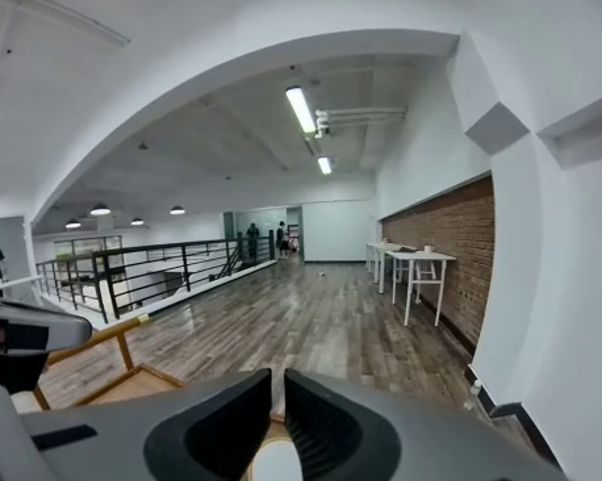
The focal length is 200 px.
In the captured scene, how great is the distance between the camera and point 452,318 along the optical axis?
67.01 inches

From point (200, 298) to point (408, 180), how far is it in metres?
3.854

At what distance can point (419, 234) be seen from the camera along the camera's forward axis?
9.326 feet

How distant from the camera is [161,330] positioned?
1.790 metres

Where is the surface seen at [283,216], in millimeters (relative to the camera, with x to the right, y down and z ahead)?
(-461, -650, 5298)

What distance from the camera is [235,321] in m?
2.130

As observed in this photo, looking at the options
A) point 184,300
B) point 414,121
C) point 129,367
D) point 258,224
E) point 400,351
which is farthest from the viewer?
point 258,224

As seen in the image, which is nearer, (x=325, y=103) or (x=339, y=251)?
(x=325, y=103)

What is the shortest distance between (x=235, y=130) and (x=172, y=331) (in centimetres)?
373.8

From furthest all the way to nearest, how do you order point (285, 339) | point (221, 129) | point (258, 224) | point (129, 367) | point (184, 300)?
1. point (258, 224)
2. point (221, 129)
3. point (184, 300)
4. point (285, 339)
5. point (129, 367)

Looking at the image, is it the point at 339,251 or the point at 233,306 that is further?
the point at 339,251

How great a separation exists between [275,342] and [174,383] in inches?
58.80

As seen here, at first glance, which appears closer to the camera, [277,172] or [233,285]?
[233,285]

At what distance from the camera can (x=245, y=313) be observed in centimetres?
238.3

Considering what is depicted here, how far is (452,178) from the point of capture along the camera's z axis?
5.354 feet

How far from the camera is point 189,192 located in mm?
5432

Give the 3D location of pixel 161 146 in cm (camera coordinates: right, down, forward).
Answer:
(-283.5, -209.8, 349.4)

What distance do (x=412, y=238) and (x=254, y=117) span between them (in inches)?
135.57

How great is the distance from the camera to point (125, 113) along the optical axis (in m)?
1.236

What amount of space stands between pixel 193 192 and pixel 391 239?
5557 millimetres

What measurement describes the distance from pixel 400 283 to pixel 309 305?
83.14 inches

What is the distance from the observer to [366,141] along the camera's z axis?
13.566 ft

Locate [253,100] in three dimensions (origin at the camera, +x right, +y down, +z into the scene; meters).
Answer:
(-0.705, -2.292, 2.922)
